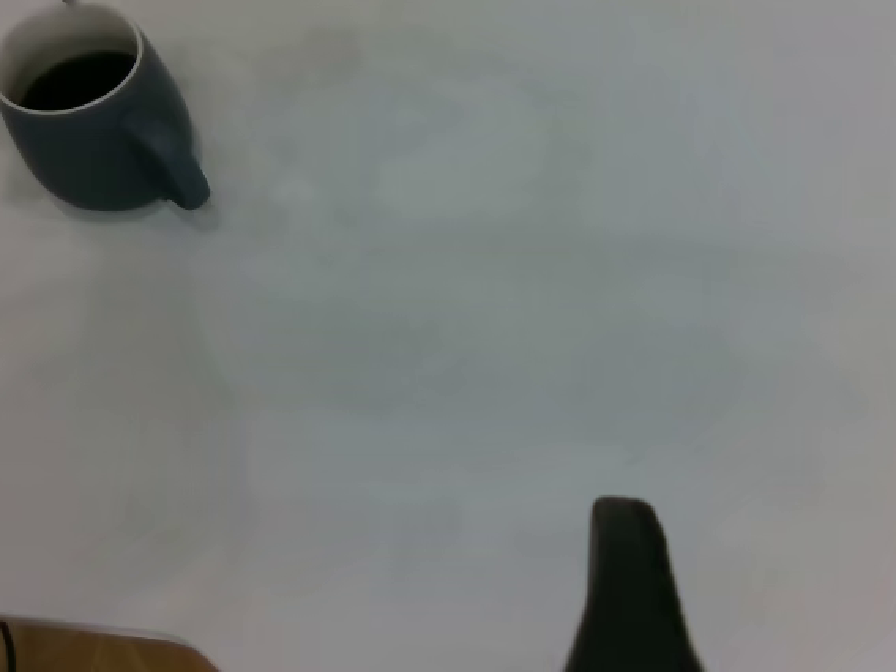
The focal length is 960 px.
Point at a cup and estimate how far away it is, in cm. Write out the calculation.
Location: (84, 128)
Edges: (22, 158), (175, 82)
Size in pixels = sqrt((175 - 22)**2 + (158 - 82)**2) = 171 px
Real size ~ 9.6 cm
Distance = focal length * real size / size in pixels = 960 * 9.6 / 171 = 53.9 cm
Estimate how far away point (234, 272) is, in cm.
56.3
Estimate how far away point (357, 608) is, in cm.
47.1
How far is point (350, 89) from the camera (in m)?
0.634
